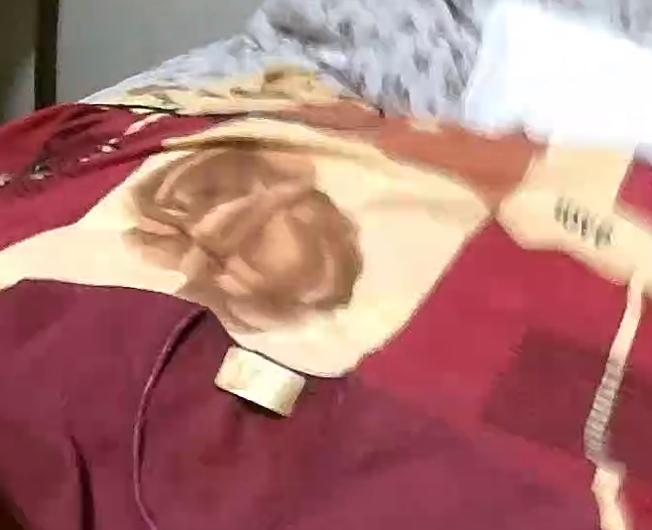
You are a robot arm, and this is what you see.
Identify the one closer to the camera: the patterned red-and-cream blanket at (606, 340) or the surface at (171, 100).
the patterned red-and-cream blanket at (606, 340)

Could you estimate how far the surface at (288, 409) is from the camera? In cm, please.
25.5 cm

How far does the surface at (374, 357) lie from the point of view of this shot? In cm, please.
32.1 cm

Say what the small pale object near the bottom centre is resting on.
On the reddish fabric

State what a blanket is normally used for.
It is used to keep people warm, usually in bed.

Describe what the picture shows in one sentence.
A slightly blurry close-up shows a red, cream and brown patterned blanket with a small pale object and maroon fabric on it, and a grey patterned cloth and a bright white area behind.

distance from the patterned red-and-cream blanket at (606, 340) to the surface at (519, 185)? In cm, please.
16.6 cm

